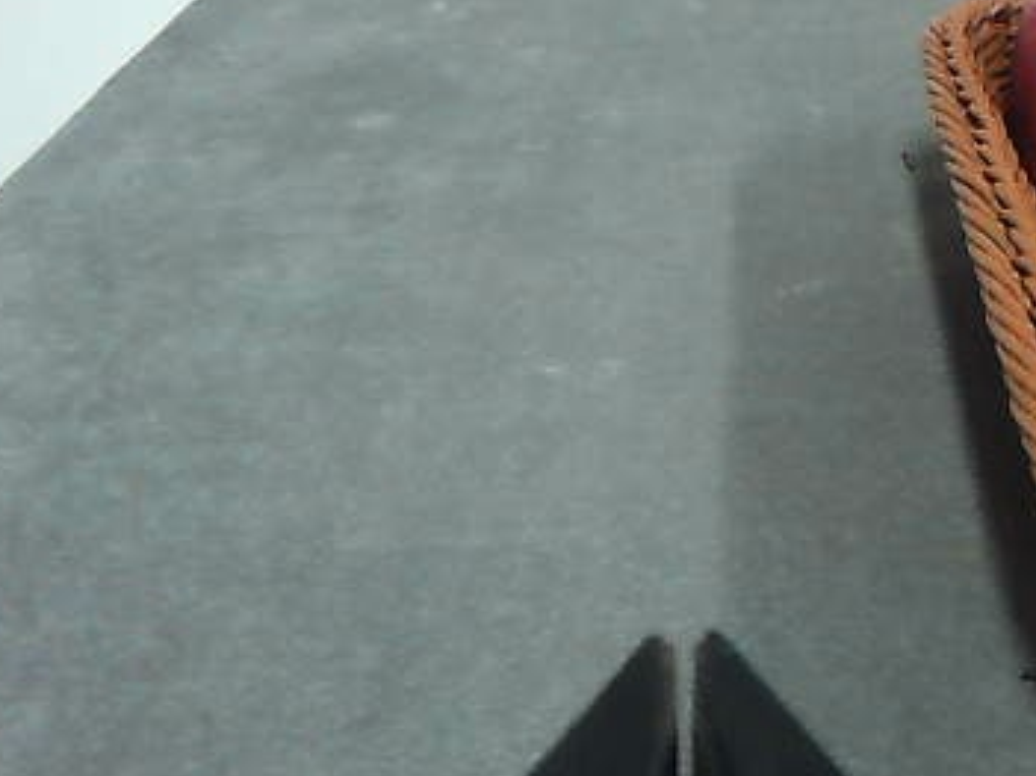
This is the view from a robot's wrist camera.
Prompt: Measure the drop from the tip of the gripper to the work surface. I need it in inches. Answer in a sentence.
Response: The tips are 4.5 inches up.

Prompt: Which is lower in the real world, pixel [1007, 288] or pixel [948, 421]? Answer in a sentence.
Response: Pixel [948, 421] is lower.

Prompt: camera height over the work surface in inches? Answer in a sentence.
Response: It's 8.2 inches up.

